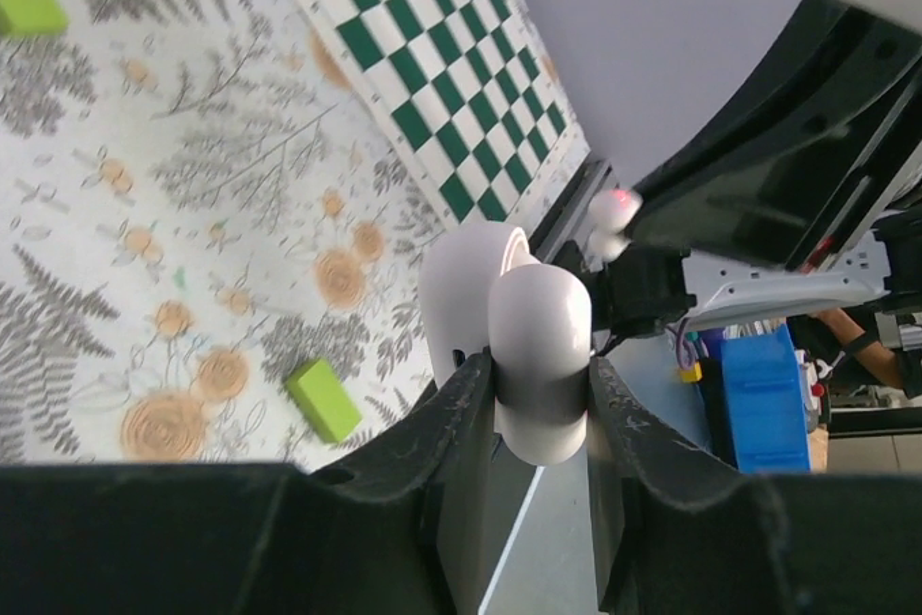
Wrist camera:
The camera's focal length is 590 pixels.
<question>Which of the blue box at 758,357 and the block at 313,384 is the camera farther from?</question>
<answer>the blue box</answer>
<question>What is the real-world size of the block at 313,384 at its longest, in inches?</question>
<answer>2.1in</answer>
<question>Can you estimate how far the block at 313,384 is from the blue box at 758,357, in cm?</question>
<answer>76.8cm</answer>
